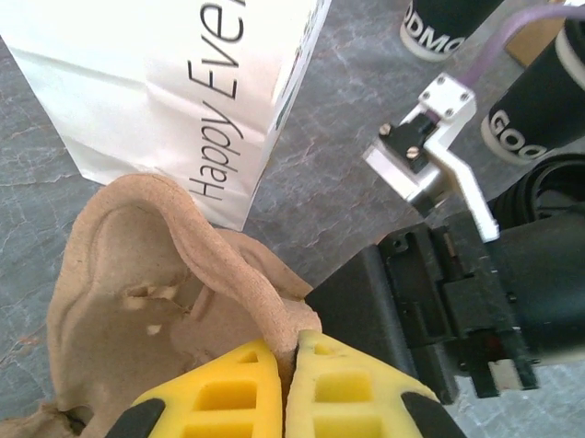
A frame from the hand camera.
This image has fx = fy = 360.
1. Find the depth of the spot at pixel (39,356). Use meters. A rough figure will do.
It's about 0.19 m away.
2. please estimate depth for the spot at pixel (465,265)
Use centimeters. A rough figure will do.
It's 12 cm away.
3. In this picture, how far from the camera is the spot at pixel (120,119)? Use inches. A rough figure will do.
It's roughly 6 in from the lens.
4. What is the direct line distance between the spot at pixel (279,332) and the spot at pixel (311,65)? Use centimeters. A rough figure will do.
Close to 30 cm.
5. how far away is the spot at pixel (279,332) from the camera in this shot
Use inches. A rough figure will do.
About 3 in.
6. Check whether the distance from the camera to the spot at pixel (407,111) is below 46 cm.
yep
